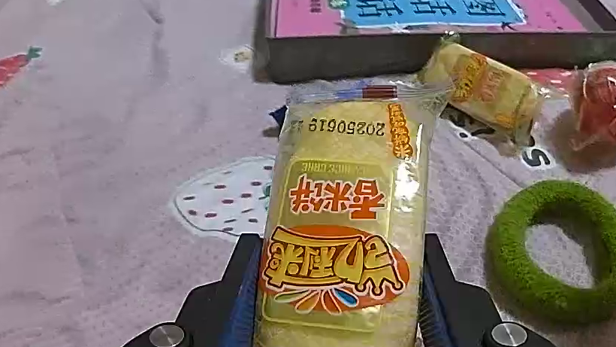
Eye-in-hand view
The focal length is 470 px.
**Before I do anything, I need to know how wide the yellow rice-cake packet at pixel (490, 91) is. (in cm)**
Approximately 4.0 centimetres.

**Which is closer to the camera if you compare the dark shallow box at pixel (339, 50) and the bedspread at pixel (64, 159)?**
The bedspread, by the look of it.

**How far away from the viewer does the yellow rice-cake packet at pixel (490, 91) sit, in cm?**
Around 28.6 centimetres.

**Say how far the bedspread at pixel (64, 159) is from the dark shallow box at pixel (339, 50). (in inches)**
Estimated: 8.1 inches.

